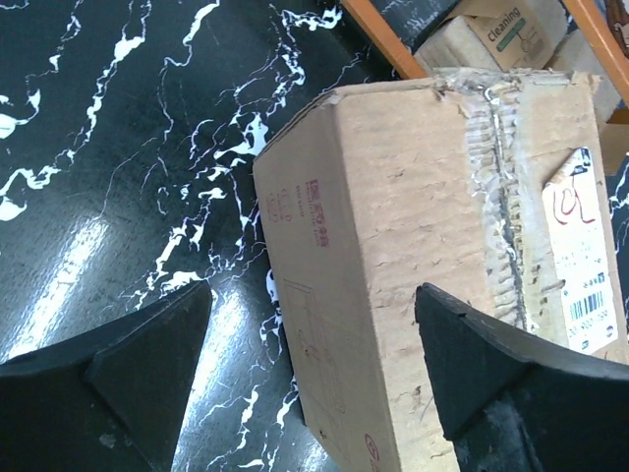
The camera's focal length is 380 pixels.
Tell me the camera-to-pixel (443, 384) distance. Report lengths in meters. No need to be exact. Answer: Somewhere near 0.12 metres.
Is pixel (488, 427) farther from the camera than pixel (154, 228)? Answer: no
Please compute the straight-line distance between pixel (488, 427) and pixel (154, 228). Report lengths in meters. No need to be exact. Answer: I get 0.29 metres.
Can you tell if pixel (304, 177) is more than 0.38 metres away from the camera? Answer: no
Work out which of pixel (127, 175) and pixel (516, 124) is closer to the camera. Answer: Pixel (516, 124), by the look of it.
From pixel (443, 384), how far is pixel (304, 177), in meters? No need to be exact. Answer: Close to 0.14 metres.
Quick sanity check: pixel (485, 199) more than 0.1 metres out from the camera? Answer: yes
